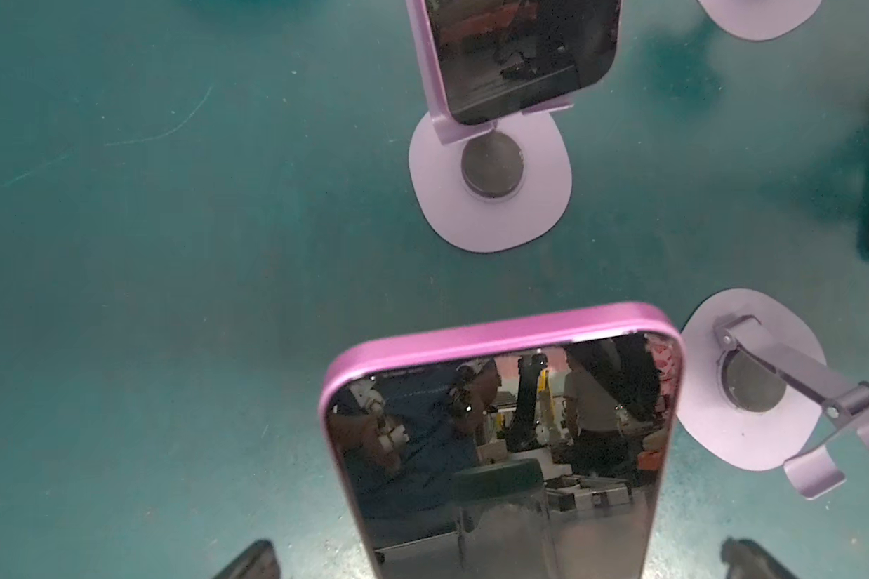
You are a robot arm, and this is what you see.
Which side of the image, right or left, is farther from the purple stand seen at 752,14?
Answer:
left
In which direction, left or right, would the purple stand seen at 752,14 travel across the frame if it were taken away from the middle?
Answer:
right
